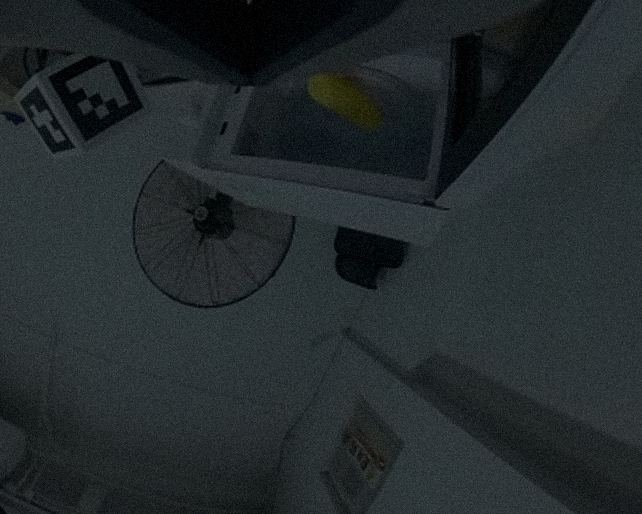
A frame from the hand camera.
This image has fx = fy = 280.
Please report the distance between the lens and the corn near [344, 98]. 40.4cm.
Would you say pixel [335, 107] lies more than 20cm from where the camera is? Yes.
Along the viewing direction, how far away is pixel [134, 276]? 147.6cm.
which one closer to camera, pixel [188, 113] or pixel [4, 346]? Pixel [188, 113].
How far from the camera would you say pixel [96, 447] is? 145.0cm.
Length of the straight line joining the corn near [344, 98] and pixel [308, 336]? 164.8cm.
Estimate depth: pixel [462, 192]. 24.6cm.
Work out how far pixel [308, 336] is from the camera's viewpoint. 185.9cm.
